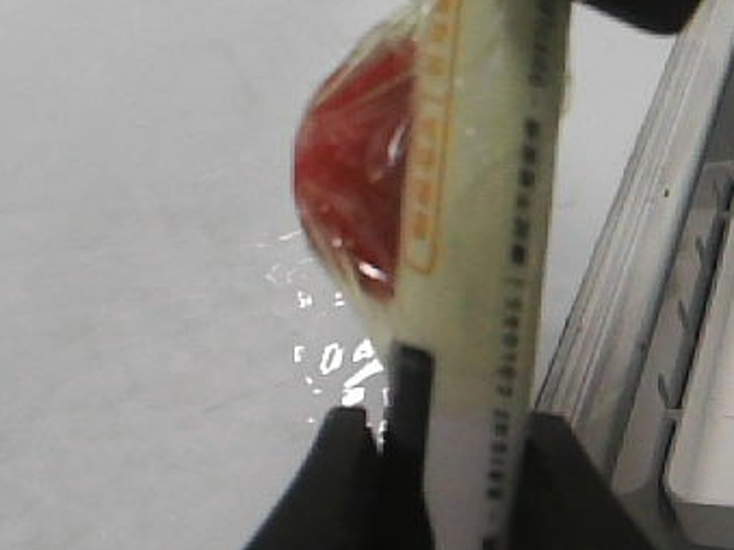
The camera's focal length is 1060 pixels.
Q: Between the spot at pixel (x=449, y=46) and the spot at pixel (x=330, y=351), what's the distance in centimeters? Just the number.
A: 15
Q: how about the spot at pixel (x=330, y=351), is it farther than 46 cm from the camera
A: no
Q: I want the one farther from the camera, the spot at pixel (x=444, y=436) or the spot at pixel (x=61, y=250).
A: spot at pixel (x=61, y=250)
